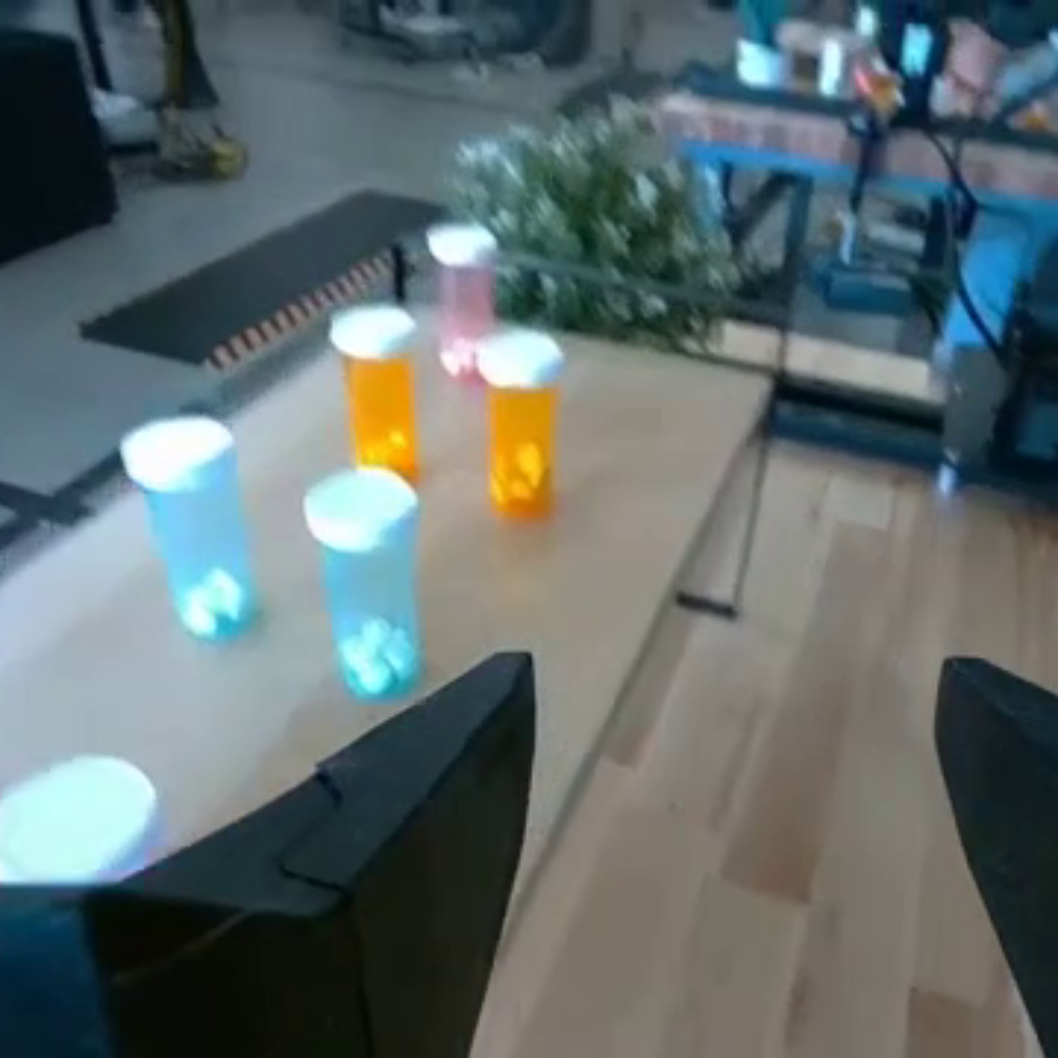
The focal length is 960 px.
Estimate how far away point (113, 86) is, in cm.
386.1
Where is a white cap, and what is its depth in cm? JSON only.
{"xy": [69, 833], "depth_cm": 16.0}
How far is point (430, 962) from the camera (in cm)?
7.1
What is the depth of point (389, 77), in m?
5.065
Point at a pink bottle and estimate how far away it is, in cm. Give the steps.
Pixel: (462, 245)
Opposite edges: (461, 224), (461, 377)
Span in the image = 377 − 224 = 153 px
Actual span ≈ 6.6 cm
Distance from the camera = focal length × actual span ÷ span in the image = 960 × 6.6 ÷ 153 = 41.4 cm
